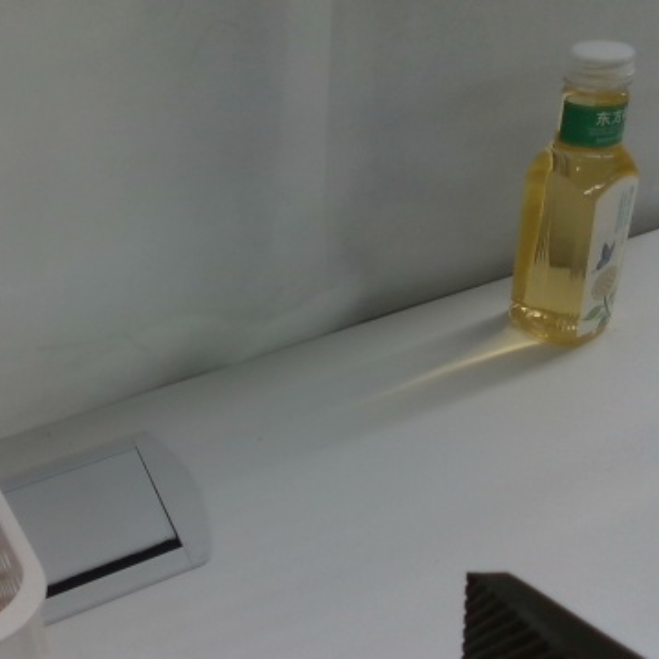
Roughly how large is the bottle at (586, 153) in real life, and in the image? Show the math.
Real size ≈ 19.8 cm
Opposite edges: (551, 342), (608, 43)
Size in the image = sqrt((608 - 551)^2 + (342 - 43)^2) = 304 px
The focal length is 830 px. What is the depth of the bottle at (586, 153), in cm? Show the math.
Distance from the camera = focal length * real size / size in the image = 830 * 19.8 / 304 = 54.1 cm
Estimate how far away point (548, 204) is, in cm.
52.8
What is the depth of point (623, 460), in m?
0.489
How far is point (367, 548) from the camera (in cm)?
46.7
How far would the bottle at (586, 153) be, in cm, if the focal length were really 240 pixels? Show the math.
Distance from the camera = focal length * real size / size in the image = 240 * 19.8 / 304 = 15.6 cm
